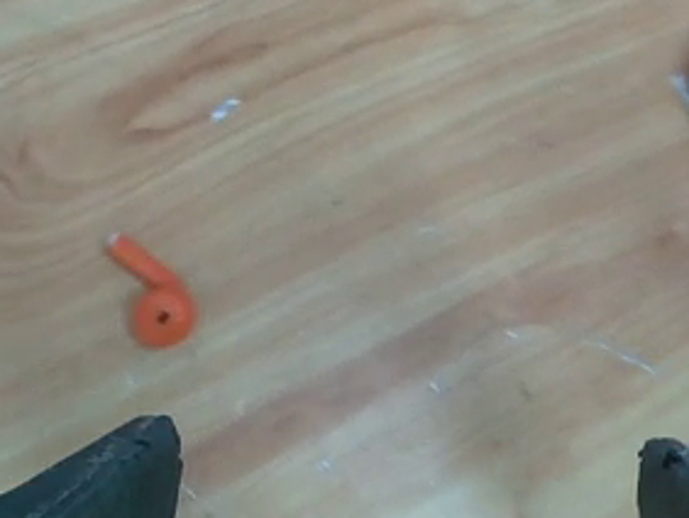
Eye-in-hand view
I'd like the distance from the camera to pixel (624, 502). (Unit: cm) Digits only.
28.0
Is pixel (665, 480) more than 30 cm from where the picture was taken? Reply YES or NO.
NO
need distance pixel (624, 502) to pixel (365, 103)
(Unit: cm) Digits only.
14.2
Depth of pixel (304, 216) from the viewer? (Unit: cm) Digits only.
27.4
Going by depth from the camera, is pixel (108, 54) the nearer one relative to pixel (648, 23)? Reply YES or NO.
YES
Depth to pixel (616, 507), please. (Unit: cm) Digits only.
27.9
Please report the distance between the lens and pixel (365, 103). (Unit: cm) Digits only.
28.6
